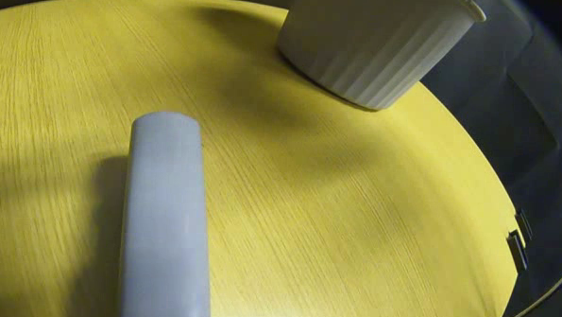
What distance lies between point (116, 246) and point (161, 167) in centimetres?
5.9

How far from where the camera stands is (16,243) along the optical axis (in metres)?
0.11

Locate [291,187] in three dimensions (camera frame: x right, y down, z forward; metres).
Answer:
(0.008, 0.024, 0.226)

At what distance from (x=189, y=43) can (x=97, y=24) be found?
10.5cm

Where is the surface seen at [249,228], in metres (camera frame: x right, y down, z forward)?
(-0.019, 0.049, 0.184)

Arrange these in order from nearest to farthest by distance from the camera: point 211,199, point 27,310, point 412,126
1. point 27,310
2. point 211,199
3. point 412,126

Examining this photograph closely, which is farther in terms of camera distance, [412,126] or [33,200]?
[412,126]

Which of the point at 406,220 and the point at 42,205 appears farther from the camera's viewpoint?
the point at 406,220

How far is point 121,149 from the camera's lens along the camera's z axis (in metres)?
0.17

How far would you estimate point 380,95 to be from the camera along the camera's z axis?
361 millimetres

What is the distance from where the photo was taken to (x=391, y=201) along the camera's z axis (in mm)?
290

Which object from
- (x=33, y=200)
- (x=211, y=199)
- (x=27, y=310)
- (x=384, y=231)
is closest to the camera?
(x=27, y=310)

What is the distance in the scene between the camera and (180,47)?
287 millimetres

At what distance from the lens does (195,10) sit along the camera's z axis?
0.38 meters

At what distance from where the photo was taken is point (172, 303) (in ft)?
0.29

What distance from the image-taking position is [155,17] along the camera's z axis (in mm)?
318

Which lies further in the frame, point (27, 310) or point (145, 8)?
point (145, 8)

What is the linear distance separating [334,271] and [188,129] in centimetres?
14.4

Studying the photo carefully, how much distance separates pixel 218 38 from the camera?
335 millimetres

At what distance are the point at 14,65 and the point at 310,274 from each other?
305 millimetres

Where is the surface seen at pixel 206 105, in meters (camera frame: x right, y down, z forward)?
(-0.057, -0.050, 0.241)

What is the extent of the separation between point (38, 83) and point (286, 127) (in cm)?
21.1

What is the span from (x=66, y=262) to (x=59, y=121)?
11.3 centimetres
